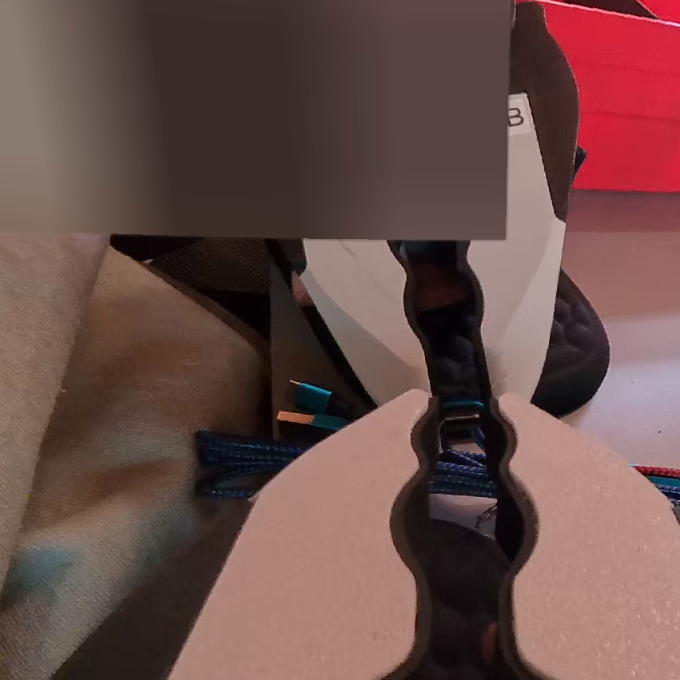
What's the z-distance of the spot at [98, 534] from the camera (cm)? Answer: ~17.8 cm
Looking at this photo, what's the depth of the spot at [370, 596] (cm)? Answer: ~7.6 cm
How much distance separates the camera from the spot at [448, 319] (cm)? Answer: ~26.5 cm
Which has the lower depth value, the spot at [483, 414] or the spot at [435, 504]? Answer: the spot at [483, 414]
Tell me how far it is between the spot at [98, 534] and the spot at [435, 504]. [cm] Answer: ~10.5 cm
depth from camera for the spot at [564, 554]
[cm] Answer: ~7.9 cm
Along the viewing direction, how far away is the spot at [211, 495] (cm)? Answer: ~20.7 cm
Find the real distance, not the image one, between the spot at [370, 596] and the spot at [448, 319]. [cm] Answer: ~19.7 cm
